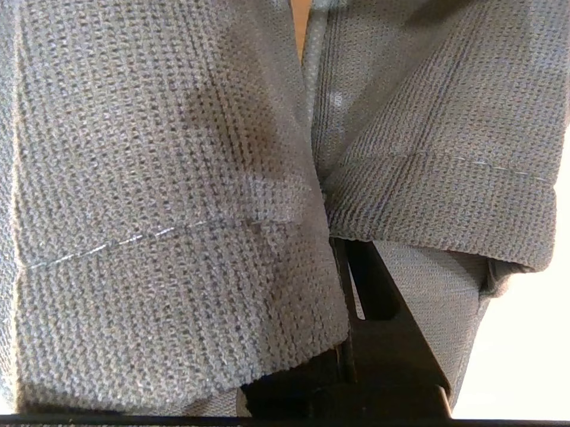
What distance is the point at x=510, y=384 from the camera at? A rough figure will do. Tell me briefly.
The camera sees the point at x=510, y=384 at a depth of 23 centimeters.
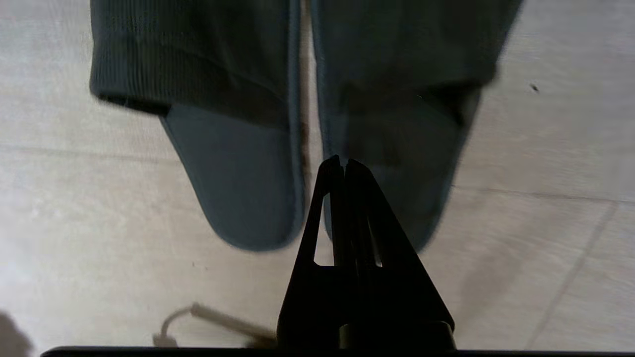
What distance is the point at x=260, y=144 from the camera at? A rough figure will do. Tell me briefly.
The camera sees the point at x=260, y=144 at a depth of 20 centimeters.
